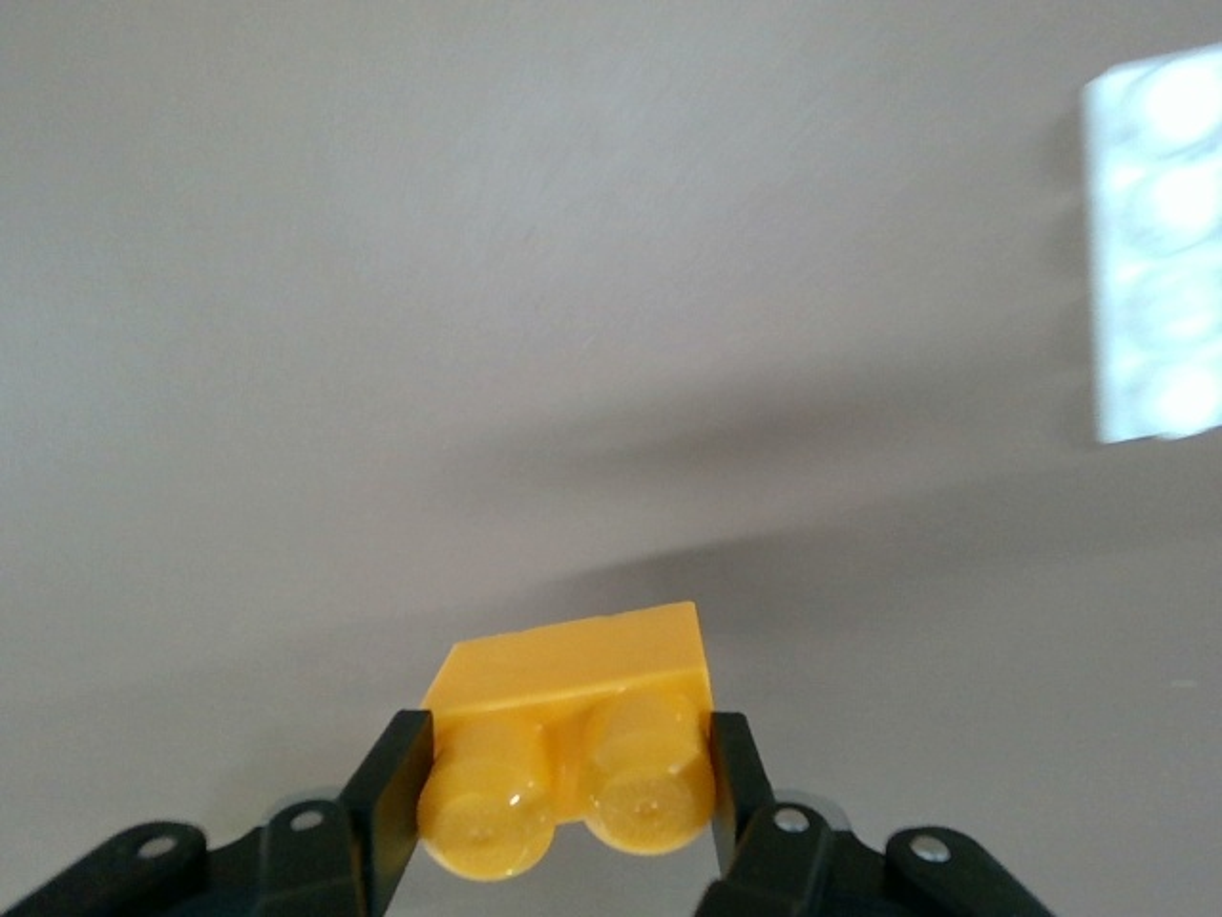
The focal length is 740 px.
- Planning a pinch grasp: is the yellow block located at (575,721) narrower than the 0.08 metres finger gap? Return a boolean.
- true
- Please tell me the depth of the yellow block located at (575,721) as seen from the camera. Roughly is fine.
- Close to 15 centimetres.
